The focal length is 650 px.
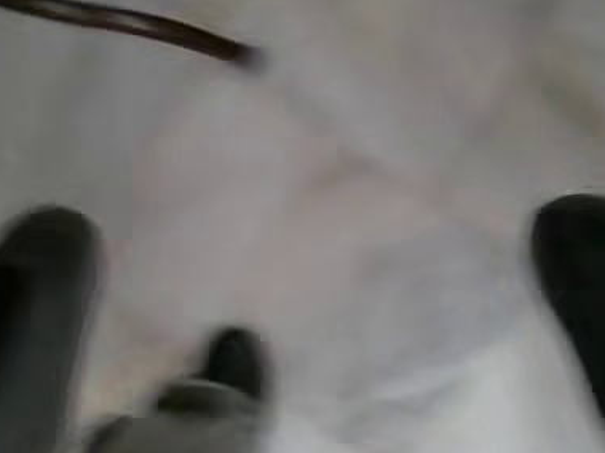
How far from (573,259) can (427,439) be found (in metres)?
0.57

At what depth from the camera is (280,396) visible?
24.58 inches

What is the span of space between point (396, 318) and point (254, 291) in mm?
138

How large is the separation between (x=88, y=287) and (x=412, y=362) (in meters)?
0.56

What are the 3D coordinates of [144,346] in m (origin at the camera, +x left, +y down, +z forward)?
(0.155, 0.119, 0.625)

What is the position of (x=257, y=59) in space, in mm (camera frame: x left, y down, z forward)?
(47, -173, 664)

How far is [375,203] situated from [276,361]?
0.18 metres

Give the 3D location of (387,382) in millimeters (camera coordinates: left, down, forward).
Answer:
(-78, 147, 627)

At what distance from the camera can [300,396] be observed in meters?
0.62

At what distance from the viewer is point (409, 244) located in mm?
636

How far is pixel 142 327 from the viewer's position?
2.057 feet

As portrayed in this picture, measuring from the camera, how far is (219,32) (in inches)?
26.73

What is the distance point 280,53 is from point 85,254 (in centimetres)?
60.2

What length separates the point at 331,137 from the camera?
0.64 meters

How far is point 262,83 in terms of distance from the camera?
0.66 m

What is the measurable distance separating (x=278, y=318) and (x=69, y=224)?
54.3 centimetres

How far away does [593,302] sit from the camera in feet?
0.29

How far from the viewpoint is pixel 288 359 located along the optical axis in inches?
24.63
